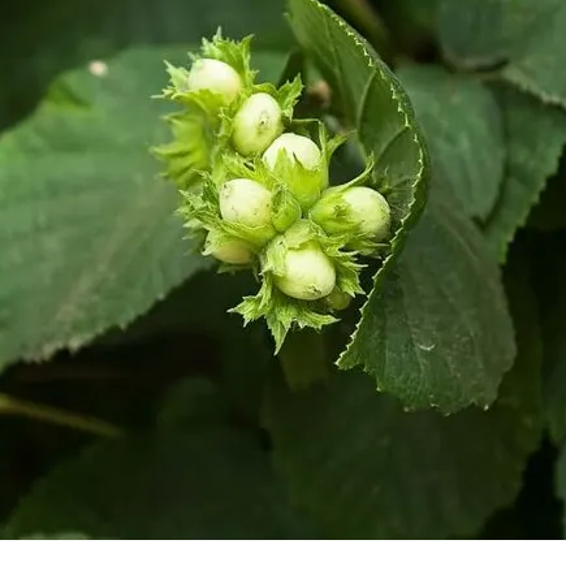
Q: is the cluster of nuts in husks @ [267, 190] thinner than 0.09 m across
(yes/no)
A: Yes.
Q: Camera distance of the pale green leaf @ [78, 215]?
A: Roughly 0.506 m.
Q: How far apart, point to point, are the unripe nut @ [298, 167] and the cluster of nuts in husks @ [267, 190]?
A: Roughly 0.009 m.
Q: Give me the depth of the unripe nut @ [298, 167].
A: Roughly 0.398 m.
Q: Bigger object, the unripe nut @ [298, 167] or the cluster of nuts in husks @ [267, 190]? answer pls
A: The cluster of nuts in husks.
